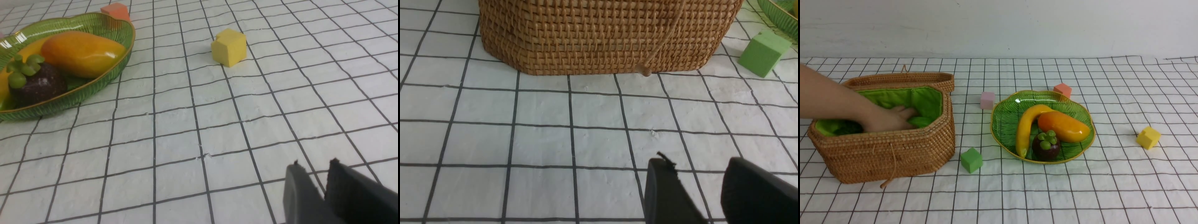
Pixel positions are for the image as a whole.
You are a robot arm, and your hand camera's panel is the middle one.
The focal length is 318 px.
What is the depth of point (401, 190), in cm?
20.7
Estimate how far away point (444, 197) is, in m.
0.207
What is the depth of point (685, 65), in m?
0.332
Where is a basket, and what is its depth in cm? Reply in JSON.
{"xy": [611, 22], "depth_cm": 27.1}
